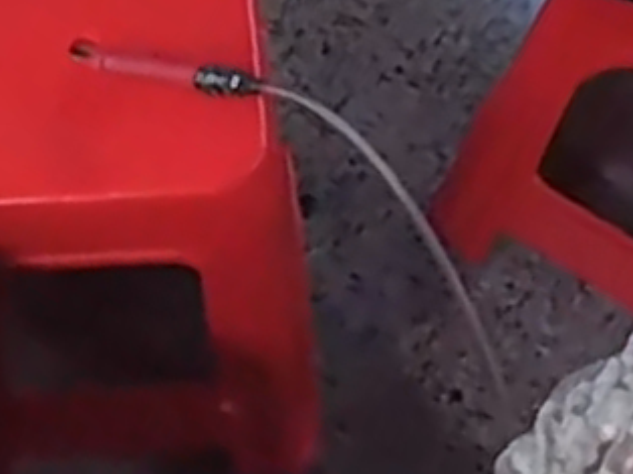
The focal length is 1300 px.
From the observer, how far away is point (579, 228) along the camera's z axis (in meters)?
1.43

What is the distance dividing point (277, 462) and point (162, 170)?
0.51 m

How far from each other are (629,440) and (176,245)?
2.341ft

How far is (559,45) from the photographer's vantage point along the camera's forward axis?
4.290 ft

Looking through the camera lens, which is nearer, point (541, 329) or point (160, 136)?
point (160, 136)

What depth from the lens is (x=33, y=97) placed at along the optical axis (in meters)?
1.06

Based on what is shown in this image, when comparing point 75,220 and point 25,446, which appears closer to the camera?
point 75,220

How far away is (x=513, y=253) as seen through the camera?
61.38 inches

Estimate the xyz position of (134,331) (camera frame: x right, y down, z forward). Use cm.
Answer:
(-20.7, 10.8, 146.8)

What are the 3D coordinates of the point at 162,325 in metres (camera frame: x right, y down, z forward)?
(-0.176, 0.101, 1.473)

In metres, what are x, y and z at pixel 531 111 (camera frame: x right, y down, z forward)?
(0.229, -0.134, 1.400)

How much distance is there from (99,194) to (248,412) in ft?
1.21

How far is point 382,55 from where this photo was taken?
1.71 m

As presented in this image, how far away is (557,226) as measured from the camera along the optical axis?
1.45 meters

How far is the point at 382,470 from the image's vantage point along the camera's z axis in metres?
1.41

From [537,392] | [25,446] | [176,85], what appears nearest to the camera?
[176,85]

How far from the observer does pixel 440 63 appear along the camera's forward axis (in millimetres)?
1712

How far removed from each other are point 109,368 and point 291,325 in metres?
0.30

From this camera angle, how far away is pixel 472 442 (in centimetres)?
143.1

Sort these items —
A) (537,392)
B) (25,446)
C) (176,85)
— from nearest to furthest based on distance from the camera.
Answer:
1. (176,85)
2. (25,446)
3. (537,392)

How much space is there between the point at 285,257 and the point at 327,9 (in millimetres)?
646

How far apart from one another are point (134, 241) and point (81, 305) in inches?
16.71
